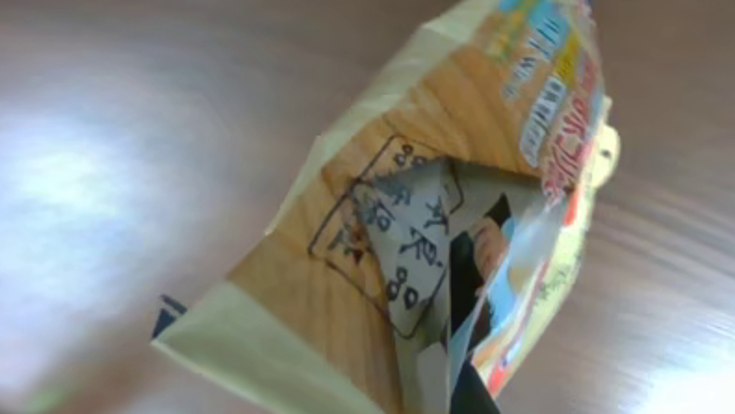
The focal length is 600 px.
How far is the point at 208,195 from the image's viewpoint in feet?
1.220

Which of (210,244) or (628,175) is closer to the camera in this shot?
(628,175)

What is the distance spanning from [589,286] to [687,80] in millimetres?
115

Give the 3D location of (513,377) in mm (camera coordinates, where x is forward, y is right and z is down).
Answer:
(341, 83, 97)

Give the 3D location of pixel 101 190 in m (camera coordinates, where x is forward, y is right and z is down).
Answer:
(0.399, -0.166, -0.011)

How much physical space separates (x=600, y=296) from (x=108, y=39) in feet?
1.023

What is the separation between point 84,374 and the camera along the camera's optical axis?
45.9 cm

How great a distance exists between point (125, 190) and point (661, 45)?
320 millimetres

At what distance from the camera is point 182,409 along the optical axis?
43.7 cm

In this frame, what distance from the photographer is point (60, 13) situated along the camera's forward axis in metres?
0.367

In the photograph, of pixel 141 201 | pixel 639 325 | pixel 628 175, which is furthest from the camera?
pixel 141 201

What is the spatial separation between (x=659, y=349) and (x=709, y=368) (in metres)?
0.027

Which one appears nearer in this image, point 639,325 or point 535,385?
point 639,325

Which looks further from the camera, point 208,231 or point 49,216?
point 49,216

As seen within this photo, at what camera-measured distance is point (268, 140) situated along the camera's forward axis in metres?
0.346

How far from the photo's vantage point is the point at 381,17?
30.0 centimetres

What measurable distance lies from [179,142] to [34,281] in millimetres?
169

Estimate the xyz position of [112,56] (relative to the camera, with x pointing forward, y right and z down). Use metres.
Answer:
(0.364, -0.148, -0.088)

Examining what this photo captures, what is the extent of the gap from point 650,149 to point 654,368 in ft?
0.393

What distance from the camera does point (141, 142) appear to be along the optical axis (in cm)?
37.6

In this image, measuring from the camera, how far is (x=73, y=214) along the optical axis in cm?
41.4

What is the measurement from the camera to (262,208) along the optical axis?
1.186ft

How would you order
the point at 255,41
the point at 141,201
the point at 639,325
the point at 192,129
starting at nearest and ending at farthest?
the point at 639,325, the point at 255,41, the point at 192,129, the point at 141,201
